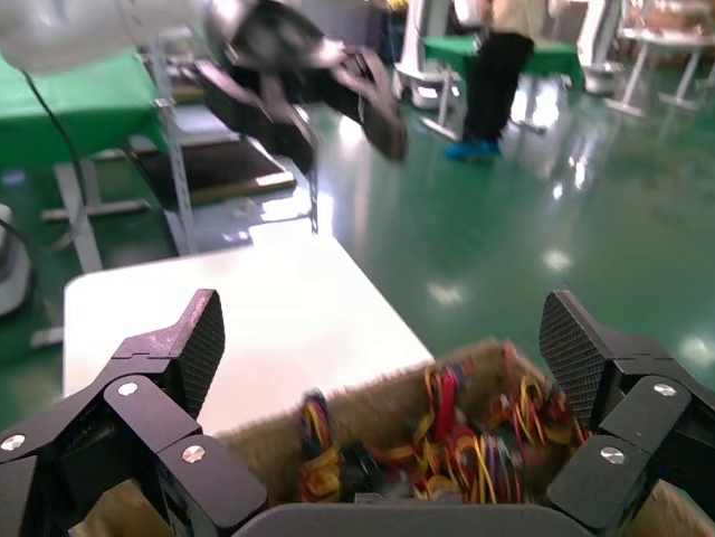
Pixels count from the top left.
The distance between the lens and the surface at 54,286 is six feet.
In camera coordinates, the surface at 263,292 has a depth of three feet.
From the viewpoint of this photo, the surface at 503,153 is ten feet away.
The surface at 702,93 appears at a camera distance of fifteen feet.
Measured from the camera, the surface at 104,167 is nine feet away.
